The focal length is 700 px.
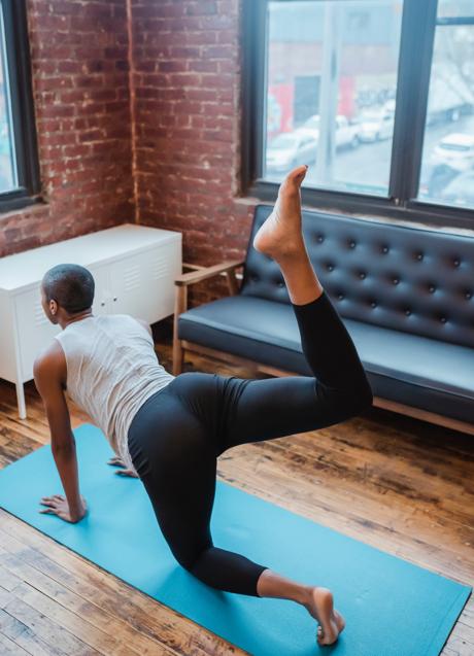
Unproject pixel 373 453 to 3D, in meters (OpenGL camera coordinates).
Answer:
(0.62, -0.57, -3.16)

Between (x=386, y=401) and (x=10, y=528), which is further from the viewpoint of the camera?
(x=386, y=401)

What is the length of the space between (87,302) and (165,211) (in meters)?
2.23

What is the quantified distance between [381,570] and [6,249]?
2.55 metres

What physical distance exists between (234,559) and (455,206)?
2213 millimetres

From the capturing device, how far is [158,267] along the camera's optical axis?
4086mm

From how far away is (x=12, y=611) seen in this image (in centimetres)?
222

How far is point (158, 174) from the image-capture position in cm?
441

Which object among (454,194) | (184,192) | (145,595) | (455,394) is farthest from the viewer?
(184,192)

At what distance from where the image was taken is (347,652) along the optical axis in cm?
207

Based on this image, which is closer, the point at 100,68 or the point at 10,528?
the point at 10,528

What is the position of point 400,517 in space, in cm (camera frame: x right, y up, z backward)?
(63, -73, -271)

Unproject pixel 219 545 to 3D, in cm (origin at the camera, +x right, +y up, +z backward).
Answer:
(-6, -78, -252)

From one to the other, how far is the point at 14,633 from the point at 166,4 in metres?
3.37

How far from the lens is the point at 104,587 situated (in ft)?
7.64

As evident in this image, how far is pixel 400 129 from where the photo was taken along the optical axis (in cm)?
358

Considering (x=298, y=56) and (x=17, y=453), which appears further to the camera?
(x=298, y=56)

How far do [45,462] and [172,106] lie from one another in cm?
228

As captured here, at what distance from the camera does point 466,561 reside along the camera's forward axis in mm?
2477

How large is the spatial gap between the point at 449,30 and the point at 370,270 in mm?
1190

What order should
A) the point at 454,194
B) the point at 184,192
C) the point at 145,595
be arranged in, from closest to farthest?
1. the point at 145,595
2. the point at 454,194
3. the point at 184,192

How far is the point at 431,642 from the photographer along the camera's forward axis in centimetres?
212

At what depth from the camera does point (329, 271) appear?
372cm
